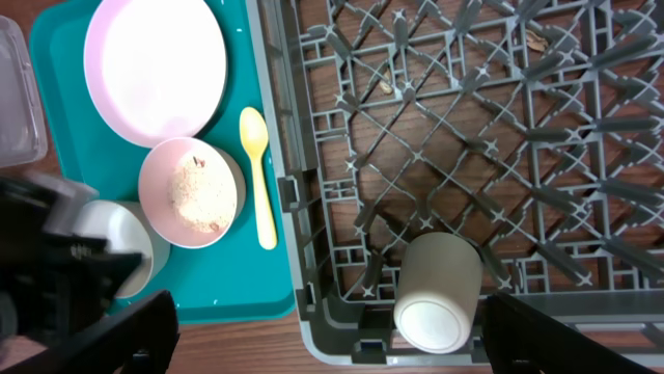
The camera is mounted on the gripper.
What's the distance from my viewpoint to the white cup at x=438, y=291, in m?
0.249 metres

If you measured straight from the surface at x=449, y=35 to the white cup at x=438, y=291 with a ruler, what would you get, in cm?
22.4 centimetres

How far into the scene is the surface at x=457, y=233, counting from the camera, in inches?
13.0 inches

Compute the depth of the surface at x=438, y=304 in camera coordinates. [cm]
24.4 centimetres

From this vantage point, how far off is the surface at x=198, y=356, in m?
0.446 metres

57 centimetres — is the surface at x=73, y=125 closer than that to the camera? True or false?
True

